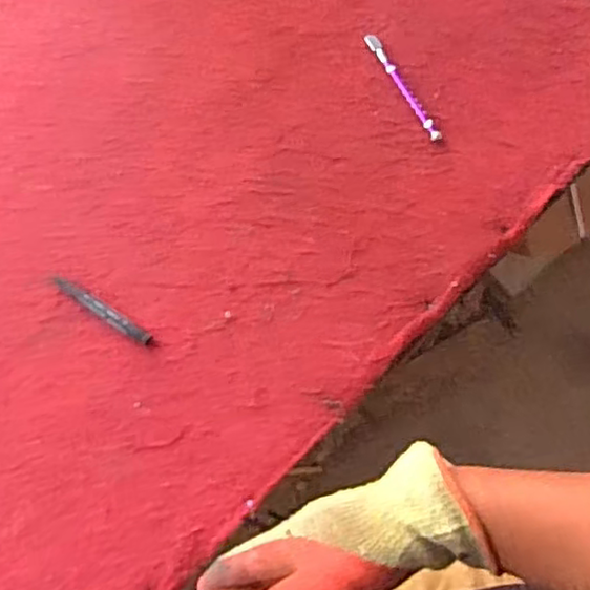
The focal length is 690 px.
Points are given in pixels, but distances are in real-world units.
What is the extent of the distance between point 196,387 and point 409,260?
0.847 ft

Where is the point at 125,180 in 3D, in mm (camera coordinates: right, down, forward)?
(-188, -134, 786)

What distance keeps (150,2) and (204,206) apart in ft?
0.98

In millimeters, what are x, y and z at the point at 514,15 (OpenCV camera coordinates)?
(275, -350, 791)

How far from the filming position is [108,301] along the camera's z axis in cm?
76.9

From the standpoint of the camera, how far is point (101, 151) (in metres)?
0.80

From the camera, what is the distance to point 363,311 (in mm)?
749

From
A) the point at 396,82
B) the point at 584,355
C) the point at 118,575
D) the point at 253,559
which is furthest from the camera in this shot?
the point at 584,355

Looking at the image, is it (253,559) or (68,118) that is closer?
(253,559)

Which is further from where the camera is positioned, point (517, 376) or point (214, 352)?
point (517, 376)

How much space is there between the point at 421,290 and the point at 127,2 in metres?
0.53

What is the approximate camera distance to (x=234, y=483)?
0.73 meters

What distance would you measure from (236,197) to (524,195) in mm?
330

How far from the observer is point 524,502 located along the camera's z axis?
0.47m

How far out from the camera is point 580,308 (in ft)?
4.75

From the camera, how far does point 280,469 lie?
727 millimetres

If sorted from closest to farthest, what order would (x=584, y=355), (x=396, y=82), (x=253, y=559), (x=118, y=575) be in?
(x=253, y=559) → (x=118, y=575) → (x=396, y=82) → (x=584, y=355)

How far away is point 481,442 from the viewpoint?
1.53 m

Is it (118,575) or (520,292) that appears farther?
(520,292)

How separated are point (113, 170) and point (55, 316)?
16.8 cm

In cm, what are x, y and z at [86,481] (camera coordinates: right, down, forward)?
(-19.9, 17.3, 73.9)

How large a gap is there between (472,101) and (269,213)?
27.9 cm

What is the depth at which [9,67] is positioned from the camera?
85.1 centimetres
